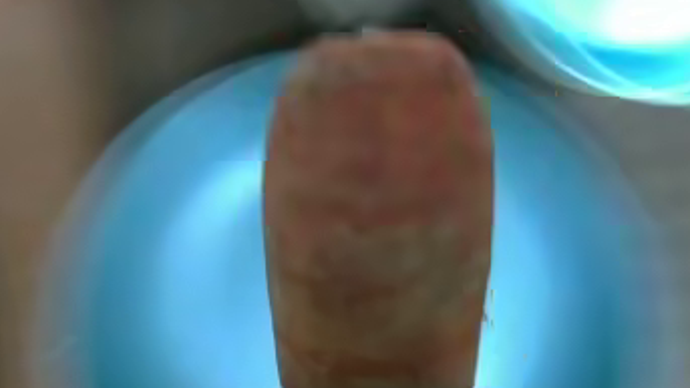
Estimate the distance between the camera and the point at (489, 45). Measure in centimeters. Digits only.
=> 26.2
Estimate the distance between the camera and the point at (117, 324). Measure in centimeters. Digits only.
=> 24.6
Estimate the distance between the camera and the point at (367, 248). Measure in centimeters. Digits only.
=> 7.0
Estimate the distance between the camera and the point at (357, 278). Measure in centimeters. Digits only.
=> 7.2
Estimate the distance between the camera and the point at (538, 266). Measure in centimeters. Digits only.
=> 25.9
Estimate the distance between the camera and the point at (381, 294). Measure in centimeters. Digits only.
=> 7.2
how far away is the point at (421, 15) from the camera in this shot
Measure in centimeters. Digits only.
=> 26.3
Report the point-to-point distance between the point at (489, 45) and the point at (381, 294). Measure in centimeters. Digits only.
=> 21.0
